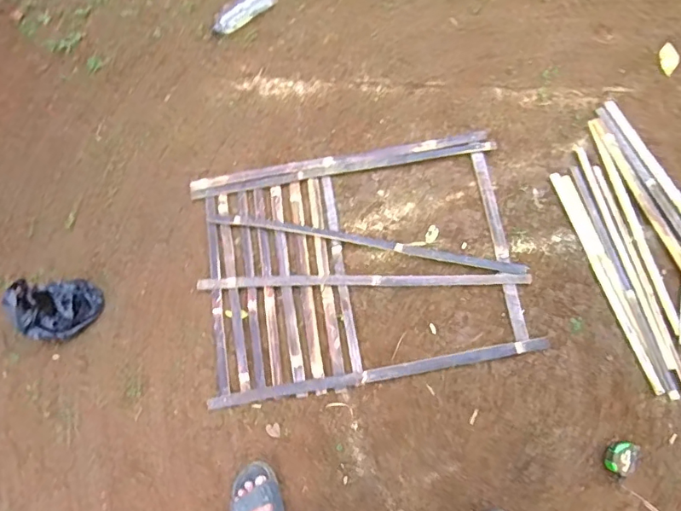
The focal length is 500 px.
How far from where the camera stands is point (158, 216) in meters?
1.490

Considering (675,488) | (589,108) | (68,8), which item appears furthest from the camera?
(68,8)

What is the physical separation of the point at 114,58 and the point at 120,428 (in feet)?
3.812

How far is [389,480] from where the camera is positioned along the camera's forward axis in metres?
1.207

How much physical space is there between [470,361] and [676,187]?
0.825m

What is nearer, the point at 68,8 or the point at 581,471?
the point at 581,471

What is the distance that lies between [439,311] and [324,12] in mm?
1063

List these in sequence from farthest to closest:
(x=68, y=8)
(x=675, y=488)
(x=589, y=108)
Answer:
(x=68, y=8)
(x=589, y=108)
(x=675, y=488)

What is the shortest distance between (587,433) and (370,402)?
0.551m

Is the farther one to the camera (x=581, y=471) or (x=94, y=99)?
(x=94, y=99)

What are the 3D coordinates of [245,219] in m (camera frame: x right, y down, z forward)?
(-0.269, -0.100, 1.447)

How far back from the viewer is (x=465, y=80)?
157.3cm

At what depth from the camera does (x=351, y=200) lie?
1.457m

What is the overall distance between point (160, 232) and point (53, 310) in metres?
0.344

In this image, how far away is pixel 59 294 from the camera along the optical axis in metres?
1.323

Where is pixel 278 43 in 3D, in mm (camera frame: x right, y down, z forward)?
(-198, -682, 1654)

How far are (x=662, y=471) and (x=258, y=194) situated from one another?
1290mm

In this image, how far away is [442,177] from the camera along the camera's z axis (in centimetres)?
146.0

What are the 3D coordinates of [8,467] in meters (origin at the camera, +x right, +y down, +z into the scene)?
(-0.864, 0.556, 1.308)

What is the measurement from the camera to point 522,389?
125.6cm

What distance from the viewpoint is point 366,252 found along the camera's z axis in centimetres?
139.5

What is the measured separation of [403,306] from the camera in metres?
1.338

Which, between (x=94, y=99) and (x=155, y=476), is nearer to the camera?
(x=155, y=476)
